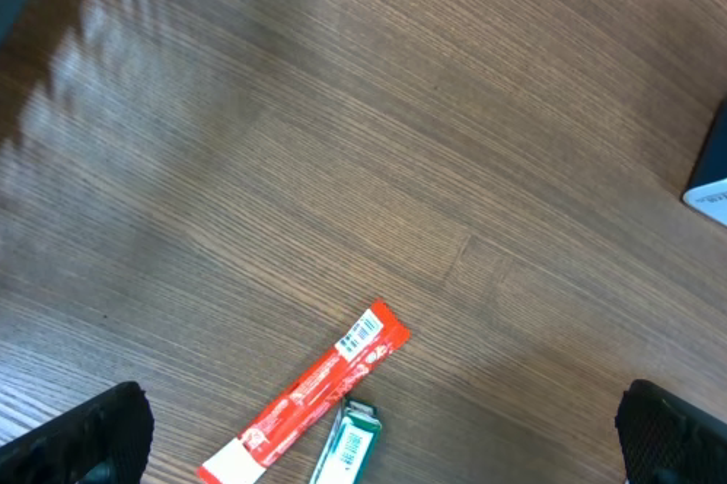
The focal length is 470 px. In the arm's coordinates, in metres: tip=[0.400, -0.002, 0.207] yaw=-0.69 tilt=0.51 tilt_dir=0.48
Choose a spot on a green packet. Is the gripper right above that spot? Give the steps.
Green packet: at (354, 430)
Spot straight below the gripper: (313, 295)
Offset right in the image ≈ 0.022 m
Offset up in the image ≈ -0.077 m
Image right, in the arm's axes = (cos(yaw), sin(yaw)) = (cos(-0.69), sin(-0.69)) = (0.771, -0.637)
Image up, in the arm's axes = (-sin(yaw), cos(yaw)) = (0.637, 0.771)
Move = offset right × image right + offset up × image up = 0.022 × (0.771, -0.637) + (-0.077) × (0.637, 0.771) = (-0.032, -0.073) m
Goal = tip + move = (0.400, -0.002) + (-0.032, -0.073) = (0.368, -0.075) m
Length of the move = √((-0.032)² + (-0.073)²) = 0.080 m
Lined up (within 0.02 m)? 0.080 ≥ 0.02, so no
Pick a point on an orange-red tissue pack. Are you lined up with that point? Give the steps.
Orange-red tissue pack: at (232, 470)
Spot straight below the gripper: (313, 295)
Offset right in the image ≈ -0.051 m
Offset up in the image ≈ -0.109 m
Image right, in the arm's axes = (cos(yaw), sin(yaw)) = (cos(-0.69), sin(-0.69)) = (0.771, -0.637)
Image up, in the arm's axes = (-sin(yaw), cos(yaw)) = (0.637, 0.771)
Move = offset right × image right + offset up × image up = -0.051 × (0.771, -0.637) + (-0.109) × (0.637, 0.771) = (-0.109, -0.052) m
Goal = tip + move = (0.400, -0.002) + (-0.109, -0.052) = (0.291, -0.054) m
Length of the move = √((-0.109)² + (-0.052)²) = 0.121 m
Lined up (within 0.02 m)? 0.121 ≥ 0.02, so no
